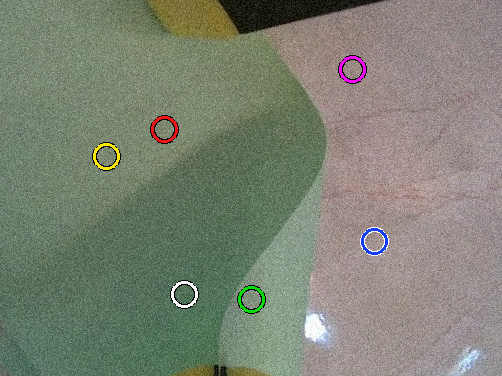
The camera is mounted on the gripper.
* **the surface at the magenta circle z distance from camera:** 15.6 cm
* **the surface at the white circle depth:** 12.6 cm
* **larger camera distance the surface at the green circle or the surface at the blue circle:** The surface at the blue circle
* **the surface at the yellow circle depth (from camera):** 11.7 cm
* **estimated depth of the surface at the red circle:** 12.5 cm
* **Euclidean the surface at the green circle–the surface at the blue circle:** 4.8 cm
